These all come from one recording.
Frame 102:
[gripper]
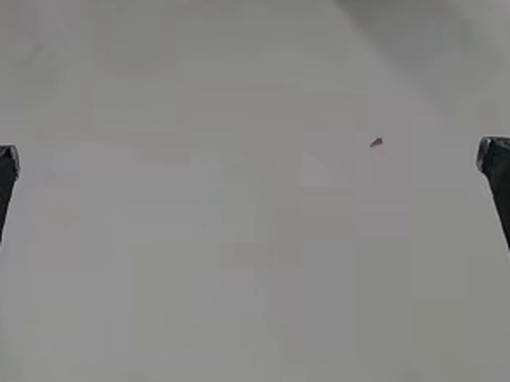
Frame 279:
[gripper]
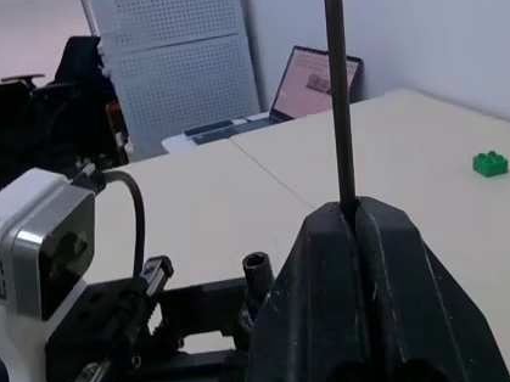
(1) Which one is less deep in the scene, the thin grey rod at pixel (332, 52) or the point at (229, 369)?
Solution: thin grey rod at pixel (332, 52)
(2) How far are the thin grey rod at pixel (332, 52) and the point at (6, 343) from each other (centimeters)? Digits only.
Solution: 17.5
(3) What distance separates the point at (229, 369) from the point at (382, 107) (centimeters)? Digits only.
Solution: 77.0
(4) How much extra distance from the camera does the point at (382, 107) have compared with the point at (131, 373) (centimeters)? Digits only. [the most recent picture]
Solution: 67.5
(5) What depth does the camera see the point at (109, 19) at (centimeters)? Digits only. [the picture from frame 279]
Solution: 145.4
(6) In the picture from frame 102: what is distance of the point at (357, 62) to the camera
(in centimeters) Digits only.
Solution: 29.2
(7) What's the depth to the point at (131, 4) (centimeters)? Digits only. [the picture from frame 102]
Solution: 30.5
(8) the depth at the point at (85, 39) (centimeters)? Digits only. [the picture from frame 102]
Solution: 29.0
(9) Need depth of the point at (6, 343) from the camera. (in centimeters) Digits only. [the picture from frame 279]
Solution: 19.5
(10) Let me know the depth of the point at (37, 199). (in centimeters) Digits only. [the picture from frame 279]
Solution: 19.5
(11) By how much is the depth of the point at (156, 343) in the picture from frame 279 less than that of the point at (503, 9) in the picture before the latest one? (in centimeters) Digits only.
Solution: 8.5
